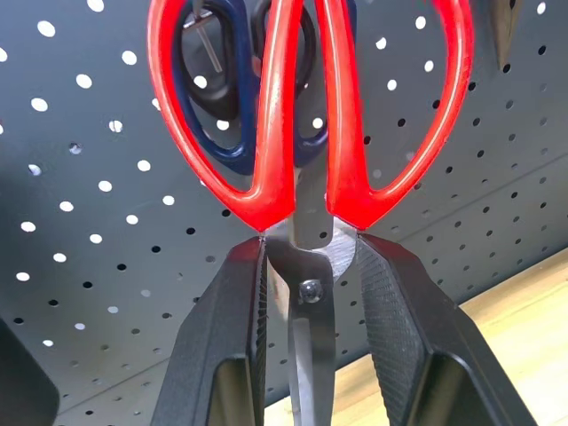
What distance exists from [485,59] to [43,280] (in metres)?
0.28

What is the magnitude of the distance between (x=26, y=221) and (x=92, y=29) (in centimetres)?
10.4

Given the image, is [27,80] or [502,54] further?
[502,54]

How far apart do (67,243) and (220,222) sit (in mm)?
84

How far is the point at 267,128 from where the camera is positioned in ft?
0.28

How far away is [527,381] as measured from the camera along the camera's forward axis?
0.776ft

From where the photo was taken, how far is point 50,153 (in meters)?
0.17

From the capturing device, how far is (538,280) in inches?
11.11

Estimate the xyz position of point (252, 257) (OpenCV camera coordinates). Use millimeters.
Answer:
(-7, 10, 84)

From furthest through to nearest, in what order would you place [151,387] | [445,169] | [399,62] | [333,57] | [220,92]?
[151,387], [445,169], [399,62], [220,92], [333,57]

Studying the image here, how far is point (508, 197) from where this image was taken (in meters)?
0.25

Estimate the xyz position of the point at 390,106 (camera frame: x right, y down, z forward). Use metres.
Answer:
(0.059, -0.060, 0.196)

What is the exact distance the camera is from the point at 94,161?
6.85 inches

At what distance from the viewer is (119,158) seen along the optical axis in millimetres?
175

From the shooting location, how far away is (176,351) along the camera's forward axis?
0.06m

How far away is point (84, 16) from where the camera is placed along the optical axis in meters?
0.15

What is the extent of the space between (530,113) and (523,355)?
0.551 ft

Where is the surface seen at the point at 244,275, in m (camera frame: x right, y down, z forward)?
(-0.009, 0.013, 0.076)

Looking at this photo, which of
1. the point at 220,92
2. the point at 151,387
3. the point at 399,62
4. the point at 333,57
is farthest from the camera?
the point at 151,387

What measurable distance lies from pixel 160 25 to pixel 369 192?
67 millimetres

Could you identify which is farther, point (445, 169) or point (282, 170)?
point (445, 169)

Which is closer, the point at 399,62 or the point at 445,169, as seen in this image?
the point at 399,62

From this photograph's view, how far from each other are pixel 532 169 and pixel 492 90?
75 mm
